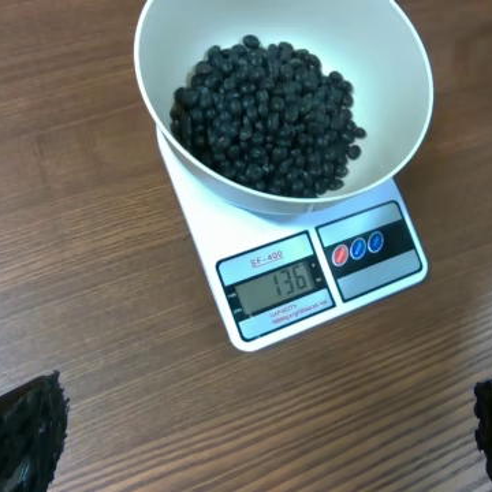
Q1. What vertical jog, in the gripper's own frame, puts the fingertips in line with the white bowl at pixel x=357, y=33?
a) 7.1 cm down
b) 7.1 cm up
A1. b) 7.1 cm up

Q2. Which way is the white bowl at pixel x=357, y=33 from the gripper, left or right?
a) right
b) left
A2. a) right

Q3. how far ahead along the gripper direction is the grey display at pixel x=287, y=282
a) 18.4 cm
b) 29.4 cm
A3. a) 18.4 cm

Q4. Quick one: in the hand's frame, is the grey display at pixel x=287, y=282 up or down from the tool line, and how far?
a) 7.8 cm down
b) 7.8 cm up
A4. a) 7.8 cm down

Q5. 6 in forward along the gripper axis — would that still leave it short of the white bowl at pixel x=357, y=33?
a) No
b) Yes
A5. b) Yes

